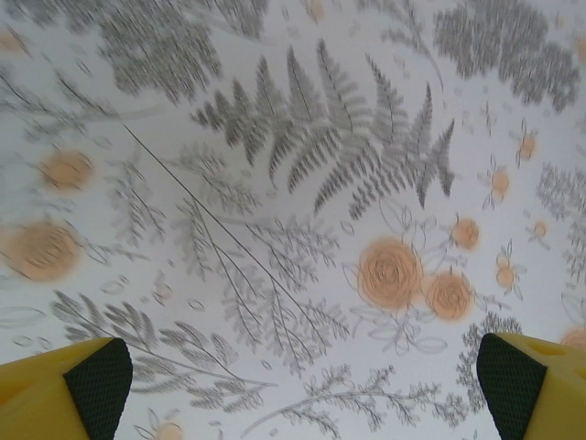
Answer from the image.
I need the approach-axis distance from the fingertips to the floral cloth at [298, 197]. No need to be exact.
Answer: about 4 in
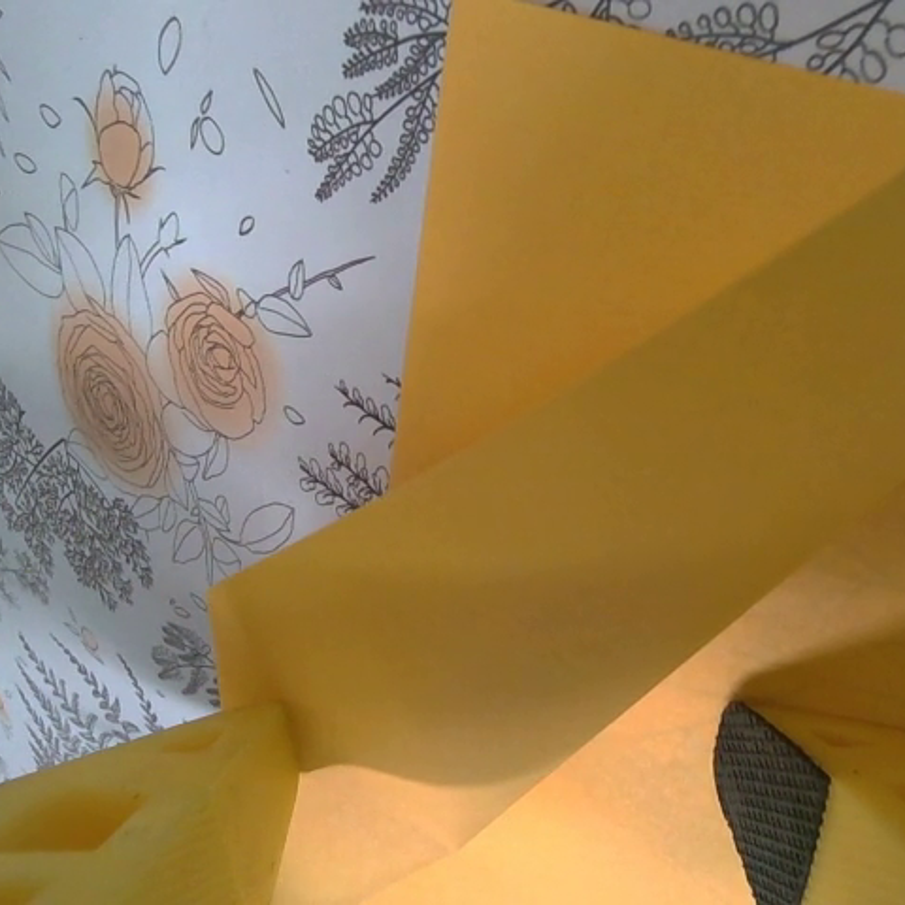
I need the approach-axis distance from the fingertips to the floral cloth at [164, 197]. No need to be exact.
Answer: about 2 in
